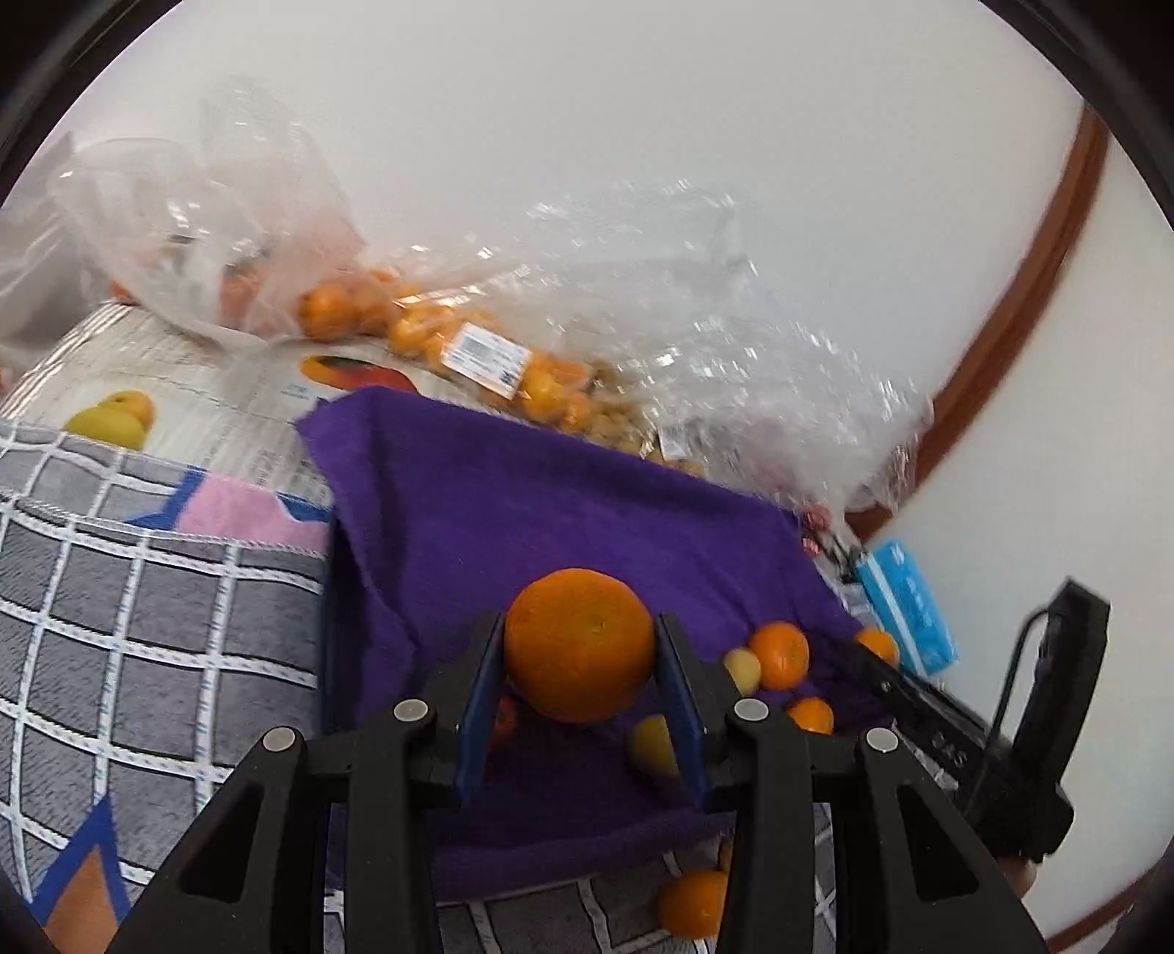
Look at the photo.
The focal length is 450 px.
More than 2 centimetres wide: is that true of the large orange at x=580, y=643?
Yes
Which of the two, the blue tissue pack at x=894, y=584 or the large orange at x=580, y=643, is further from the camera?
The blue tissue pack
